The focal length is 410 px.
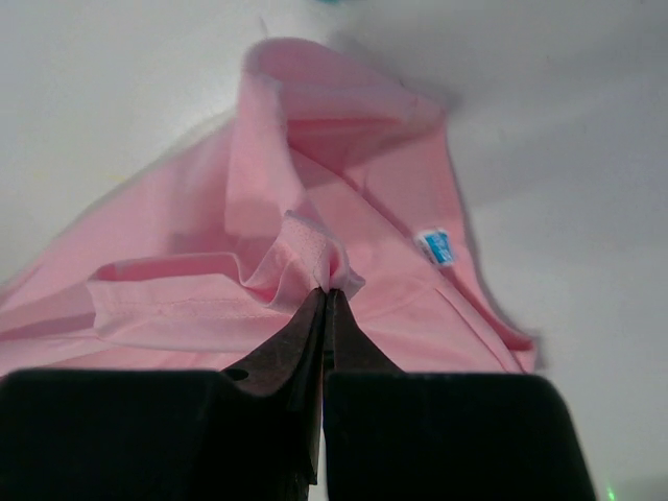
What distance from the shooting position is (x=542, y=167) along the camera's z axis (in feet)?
0.698

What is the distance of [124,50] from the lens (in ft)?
0.773

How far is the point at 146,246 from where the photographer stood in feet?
0.949

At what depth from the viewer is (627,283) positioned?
0.229 m

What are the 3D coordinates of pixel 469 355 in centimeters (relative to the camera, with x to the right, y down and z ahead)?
(8.3, 7.0, 26.9)

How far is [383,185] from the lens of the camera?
0.238 metres

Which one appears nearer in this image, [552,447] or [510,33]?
[552,447]

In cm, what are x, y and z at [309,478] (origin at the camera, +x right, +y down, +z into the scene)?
(-0.6, 4.0, 7.1)

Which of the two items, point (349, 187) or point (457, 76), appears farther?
point (349, 187)

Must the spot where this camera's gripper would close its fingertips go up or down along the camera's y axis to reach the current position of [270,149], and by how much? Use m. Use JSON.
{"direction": "up", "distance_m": 0.067}

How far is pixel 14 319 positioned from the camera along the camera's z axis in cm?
35.3

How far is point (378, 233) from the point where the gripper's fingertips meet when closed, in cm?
10.6

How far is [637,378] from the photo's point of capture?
0.837ft

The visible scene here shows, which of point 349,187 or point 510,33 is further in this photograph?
point 349,187

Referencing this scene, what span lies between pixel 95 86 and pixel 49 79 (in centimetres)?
3.4

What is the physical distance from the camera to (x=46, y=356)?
1.146ft

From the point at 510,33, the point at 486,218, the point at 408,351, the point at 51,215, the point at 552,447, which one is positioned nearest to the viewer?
the point at 552,447

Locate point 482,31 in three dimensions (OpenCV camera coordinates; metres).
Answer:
(0.066, -0.102, 0.192)

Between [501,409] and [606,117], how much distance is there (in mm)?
214

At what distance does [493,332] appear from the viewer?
25.4cm

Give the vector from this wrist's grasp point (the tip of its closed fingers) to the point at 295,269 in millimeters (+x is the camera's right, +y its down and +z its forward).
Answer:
(-13, -10, 10)

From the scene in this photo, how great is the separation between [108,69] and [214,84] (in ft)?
0.232

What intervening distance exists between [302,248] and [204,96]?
136mm

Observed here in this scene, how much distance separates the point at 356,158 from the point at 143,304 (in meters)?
0.154

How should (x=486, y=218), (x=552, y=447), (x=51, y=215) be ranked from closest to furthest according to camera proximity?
1. (x=552, y=447)
2. (x=486, y=218)
3. (x=51, y=215)

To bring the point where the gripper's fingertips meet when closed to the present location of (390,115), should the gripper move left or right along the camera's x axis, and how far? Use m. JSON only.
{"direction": "right", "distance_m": 0.030}

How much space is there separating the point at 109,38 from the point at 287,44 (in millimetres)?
116
